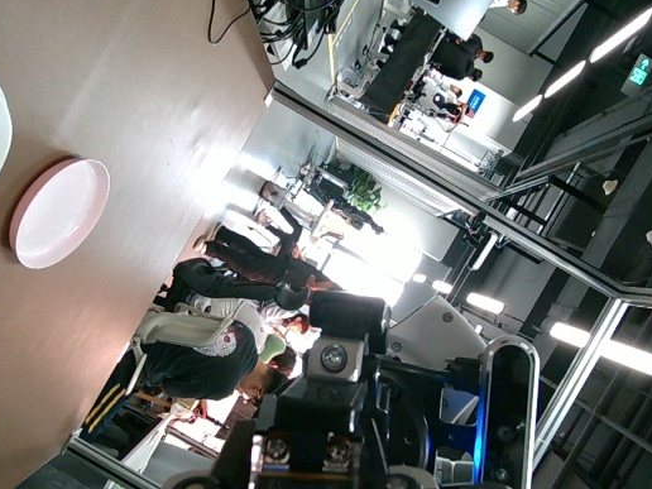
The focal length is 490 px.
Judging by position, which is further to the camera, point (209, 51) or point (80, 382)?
point (80, 382)

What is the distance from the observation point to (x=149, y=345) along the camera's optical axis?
2.326 meters

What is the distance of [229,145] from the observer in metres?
1.363

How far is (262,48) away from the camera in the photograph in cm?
120.6

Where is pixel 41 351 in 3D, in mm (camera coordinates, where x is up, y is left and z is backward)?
(-209, 554, -951)

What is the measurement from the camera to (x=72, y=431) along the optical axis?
1.384 meters

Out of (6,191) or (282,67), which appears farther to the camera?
(282,67)

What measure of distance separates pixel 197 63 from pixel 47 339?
0.603 metres

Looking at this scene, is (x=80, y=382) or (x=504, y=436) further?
(x=80, y=382)

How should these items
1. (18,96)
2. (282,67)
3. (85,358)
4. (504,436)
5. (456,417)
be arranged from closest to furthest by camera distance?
(504,436)
(456,417)
(18,96)
(85,358)
(282,67)

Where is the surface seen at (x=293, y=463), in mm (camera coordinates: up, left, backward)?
(-63, 9, -139)

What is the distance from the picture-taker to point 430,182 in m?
1.410

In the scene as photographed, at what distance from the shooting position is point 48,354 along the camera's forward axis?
98.7cm

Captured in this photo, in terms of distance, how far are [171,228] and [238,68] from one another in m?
0.437

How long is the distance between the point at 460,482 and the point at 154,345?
7.573 feet

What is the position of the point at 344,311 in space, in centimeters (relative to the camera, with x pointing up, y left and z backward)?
(-2.4, -0.7, -17.8)

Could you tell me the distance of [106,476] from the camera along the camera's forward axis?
1.365m

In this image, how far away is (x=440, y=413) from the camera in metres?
0.286

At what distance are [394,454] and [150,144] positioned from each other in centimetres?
81.7

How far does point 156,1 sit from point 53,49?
19.5 centimetres

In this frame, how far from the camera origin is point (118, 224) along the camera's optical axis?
97.6 centimetres

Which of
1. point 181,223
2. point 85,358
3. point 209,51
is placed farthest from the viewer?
point 181,223

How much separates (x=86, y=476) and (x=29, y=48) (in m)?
1.282
